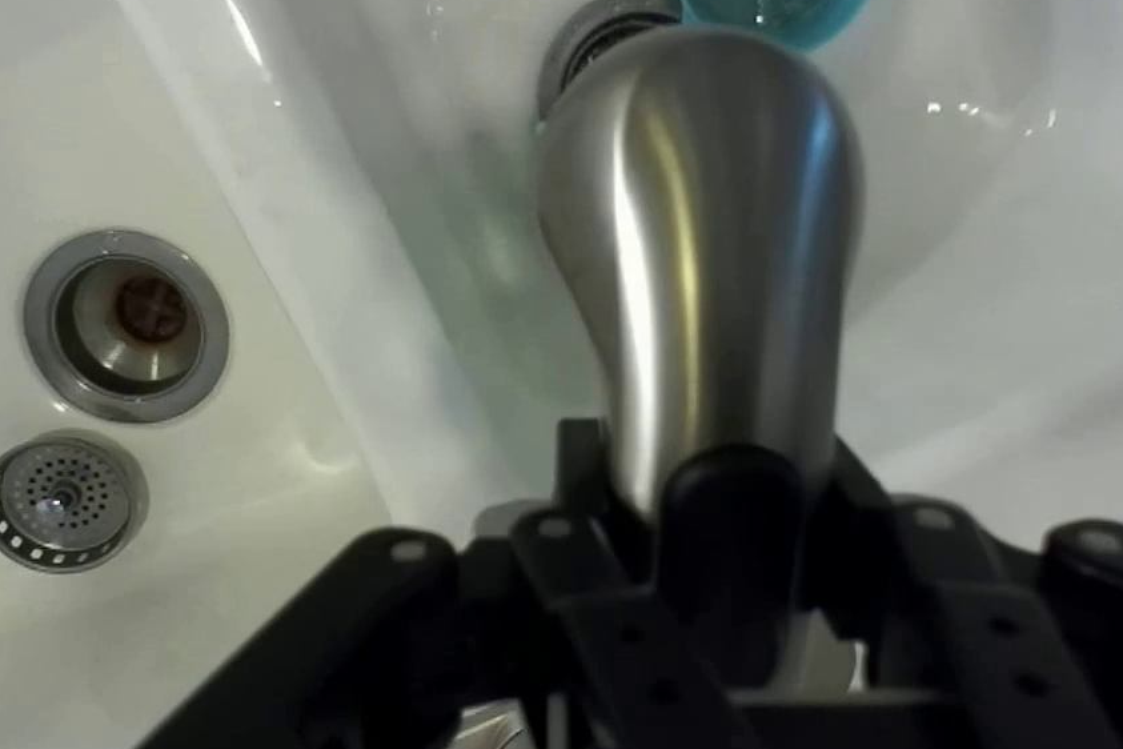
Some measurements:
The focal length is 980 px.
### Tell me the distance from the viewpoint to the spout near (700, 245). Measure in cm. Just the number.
13.7

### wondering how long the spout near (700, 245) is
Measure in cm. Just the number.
6.6

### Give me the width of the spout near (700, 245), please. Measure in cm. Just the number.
4.4

